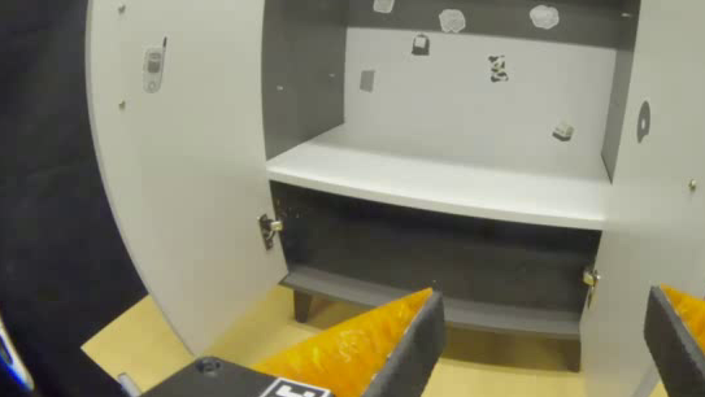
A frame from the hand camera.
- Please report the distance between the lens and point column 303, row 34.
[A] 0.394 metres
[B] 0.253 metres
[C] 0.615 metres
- C
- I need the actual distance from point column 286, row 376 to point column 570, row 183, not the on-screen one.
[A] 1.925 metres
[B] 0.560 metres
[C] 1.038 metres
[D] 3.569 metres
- B
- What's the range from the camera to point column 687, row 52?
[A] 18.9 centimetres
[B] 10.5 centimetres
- A
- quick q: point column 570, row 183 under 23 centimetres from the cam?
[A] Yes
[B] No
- B
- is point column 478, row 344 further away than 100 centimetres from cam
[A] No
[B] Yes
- A
